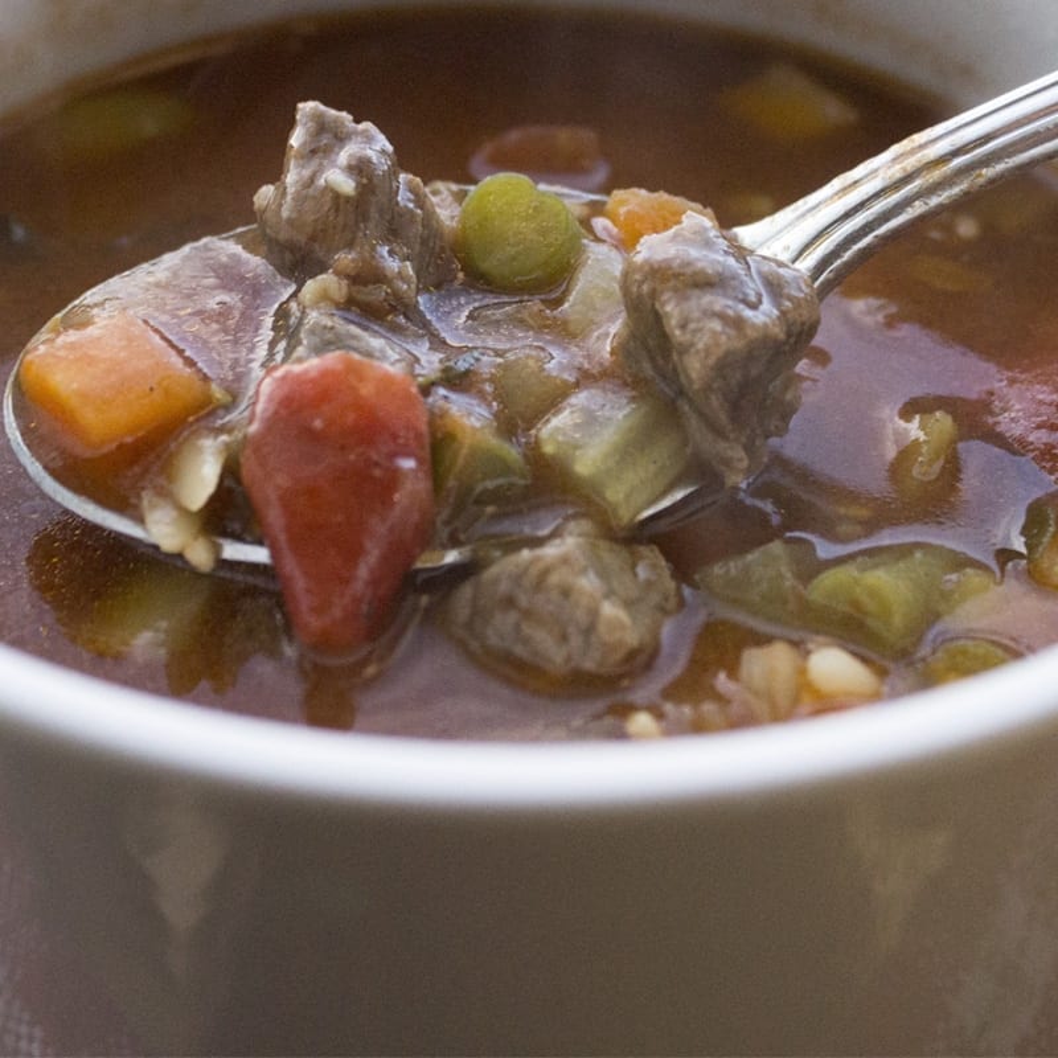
Depth of the orange carrot piece at (111, 384) from the viewer?
Approximately 145 mm.
With the green pea at (517, 236) as zero, what's the depth of the surface at (615, 87)?
Approximately 43 mm.
Note to self: check how much farther the surface at (832, 83) is from the camera than the beef chunk at (717, 337).
Approximately 61 mm.
Guess how far the surface at (192, 455) is from the lens.
Approximately 143 mm.
How far from the camera would you say the surface at (766, 19) is?
Approximately 205 mm.
